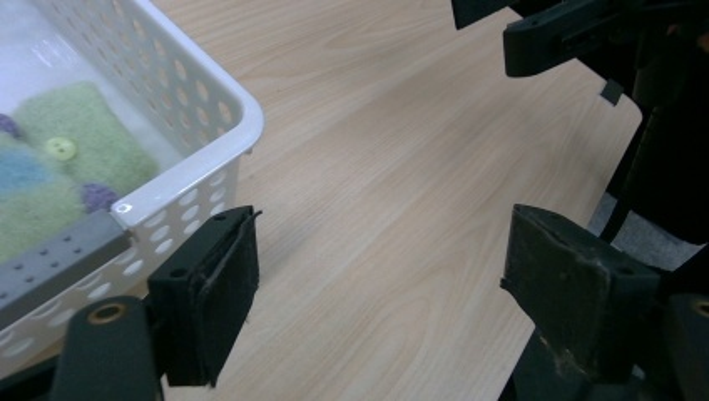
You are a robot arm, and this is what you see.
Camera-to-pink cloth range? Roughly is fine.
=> This image doesn't seem to have a pink cloth in it.
